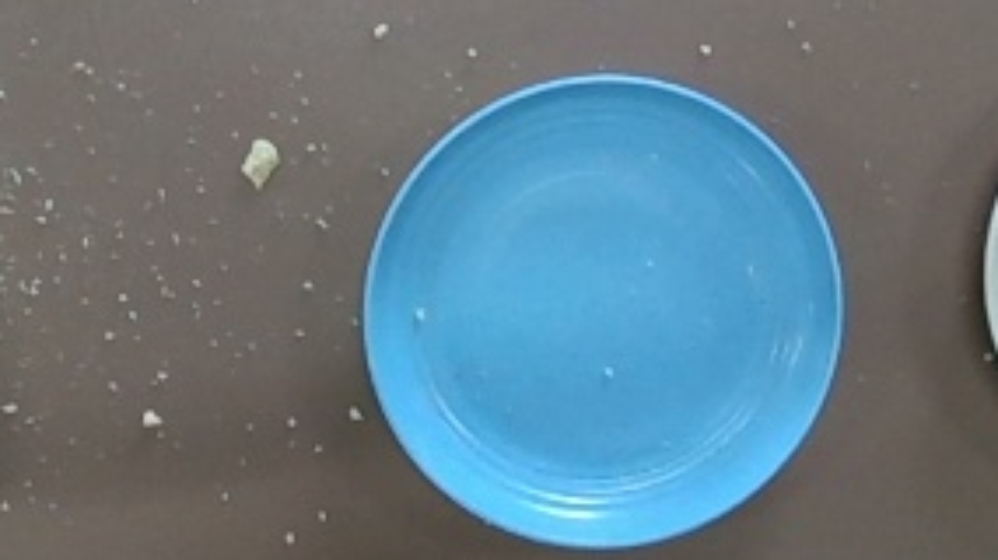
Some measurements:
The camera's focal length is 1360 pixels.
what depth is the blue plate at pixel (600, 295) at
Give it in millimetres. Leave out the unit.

576

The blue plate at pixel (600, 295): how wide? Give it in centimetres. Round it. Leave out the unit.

20

